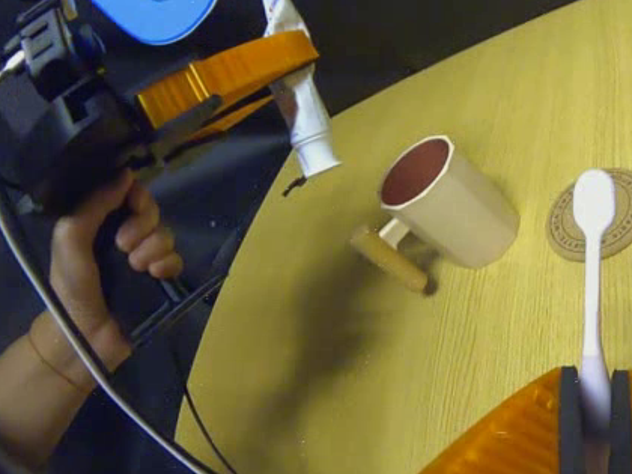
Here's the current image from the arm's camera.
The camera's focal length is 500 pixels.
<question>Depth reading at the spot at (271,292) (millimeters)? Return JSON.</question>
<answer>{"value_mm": 718}</answer>
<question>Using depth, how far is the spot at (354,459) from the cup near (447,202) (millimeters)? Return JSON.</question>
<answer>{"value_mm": 274}</answer>
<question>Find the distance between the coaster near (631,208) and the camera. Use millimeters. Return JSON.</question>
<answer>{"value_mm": 299}</answer>
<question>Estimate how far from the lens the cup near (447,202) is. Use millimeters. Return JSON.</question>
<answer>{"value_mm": 357}</answer>
